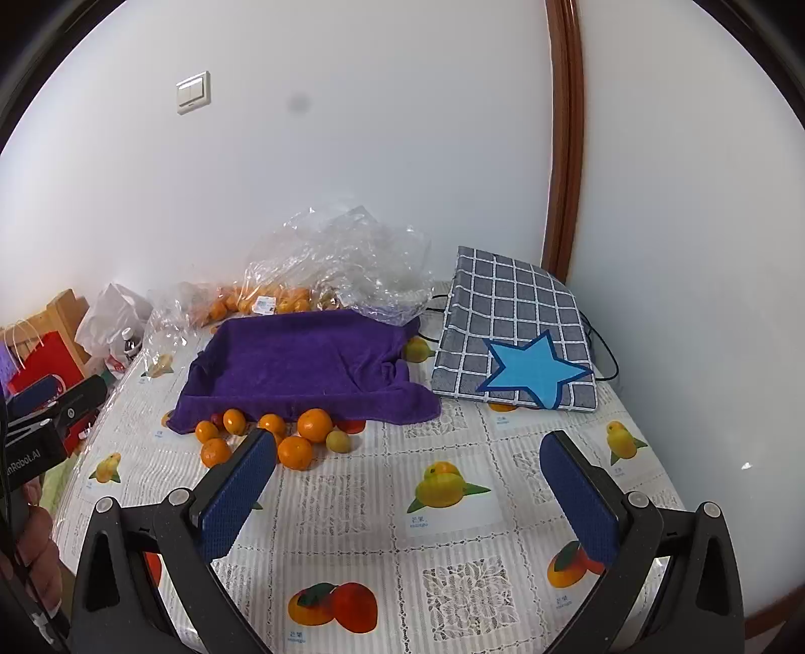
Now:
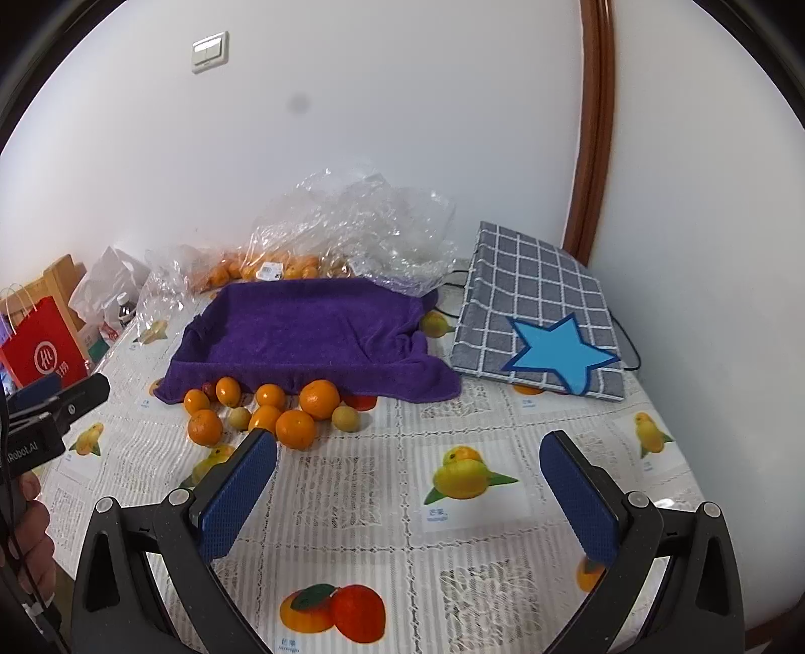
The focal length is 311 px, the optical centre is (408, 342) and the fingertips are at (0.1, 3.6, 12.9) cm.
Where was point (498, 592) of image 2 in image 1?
[474, 588]
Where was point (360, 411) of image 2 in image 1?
[351, 434]
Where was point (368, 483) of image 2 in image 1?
[359, 496]
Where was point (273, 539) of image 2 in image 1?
[280, 547]
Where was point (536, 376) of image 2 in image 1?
[509, 394]
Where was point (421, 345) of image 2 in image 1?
[403, 373]
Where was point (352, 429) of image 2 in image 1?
[345, 451]
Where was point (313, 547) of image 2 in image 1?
[314, 552]
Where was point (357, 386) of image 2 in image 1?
[348, 411]
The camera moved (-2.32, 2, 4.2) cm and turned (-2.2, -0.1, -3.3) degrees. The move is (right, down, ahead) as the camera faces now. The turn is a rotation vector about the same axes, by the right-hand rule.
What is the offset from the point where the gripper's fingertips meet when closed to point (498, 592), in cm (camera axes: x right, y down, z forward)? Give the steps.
Match in image 1: (474, 588)
Lens distortion: too large to triangulate
Depth ~ 17.7 cm
Right of the camera ~ 7.0 cm
Down from the camera ~ 19.6 cm
Offset = (right, down, depth) - fingertips = (7.0, 19.6, 17.7) - (0.1, 3.6, 12.9) = (6.9, 16.0, 4.8) cm
Would closing now pinch that exact spot? no
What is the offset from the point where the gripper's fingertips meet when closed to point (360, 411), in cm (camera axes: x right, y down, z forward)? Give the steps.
Match in image 1: (351, 434)
Lens distortion: too large to triangulate
Depth ~ 32.9 cm
Right of the camera ~ -5.2 cm
Down from the camera ~ 7.5 cm
Offset = (right, down, depth) - fingertips = (-5.2, 7.5, 32.9) - (0.1, 3.6, 12.9) = (-5.3, 3.9, 20.0) cm
Would closing now pinch that exact spot? no
